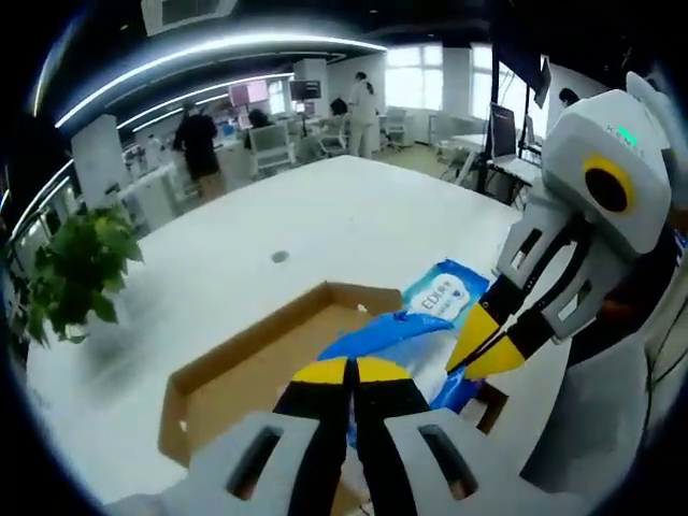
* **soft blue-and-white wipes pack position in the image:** (445, 295)
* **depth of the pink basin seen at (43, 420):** no pink basin in this image
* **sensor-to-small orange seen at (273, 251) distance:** no small orange in view
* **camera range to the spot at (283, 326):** 0.32 meters
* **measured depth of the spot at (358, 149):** 3.48 meters
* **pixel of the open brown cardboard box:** (242, 360)
